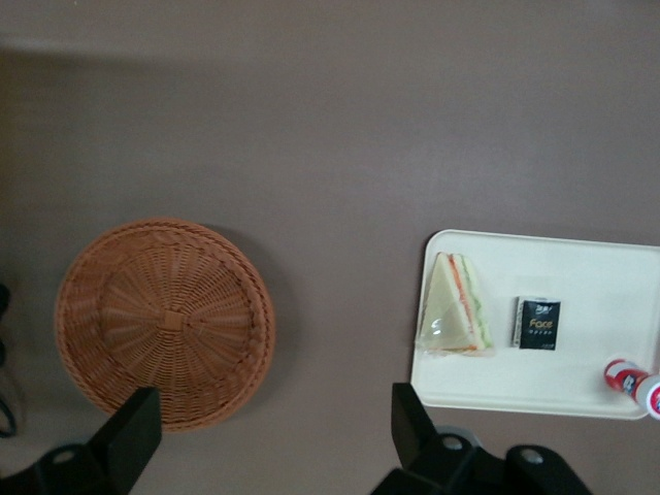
Which way should the gripper drift, right or left, to steer clear of the tray at (598,278)?
1: right
2: left
2
The tray at (598,278) would linger in the frame longest under a pan in which direction, left or right?
1: right
2: left
1
